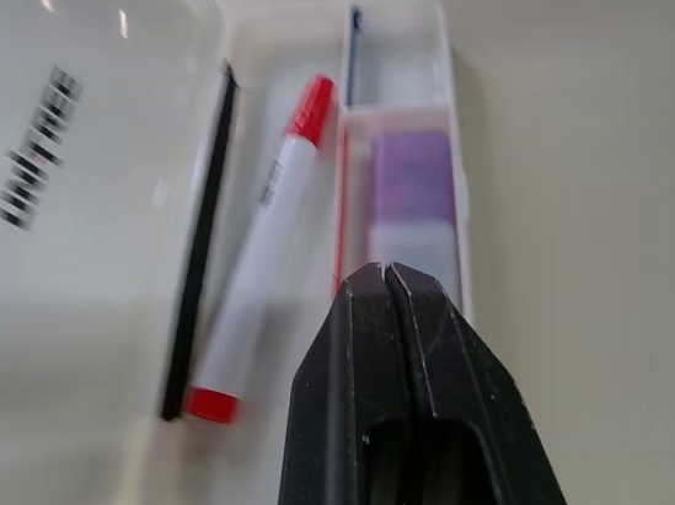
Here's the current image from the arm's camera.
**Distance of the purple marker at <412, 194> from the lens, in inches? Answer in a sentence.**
Along the camera's viewing axis, the purple marker at <412, 194> is 5.8in out.

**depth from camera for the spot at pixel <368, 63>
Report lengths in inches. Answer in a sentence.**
The spot at pixel <368, 63> has a depth from the camera of 7.7in.

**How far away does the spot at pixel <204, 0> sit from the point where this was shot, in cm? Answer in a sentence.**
In this image, the depth of the spot at pixel <204, 0> is roughly 20.4cm.

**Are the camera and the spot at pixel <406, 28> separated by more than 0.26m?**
No

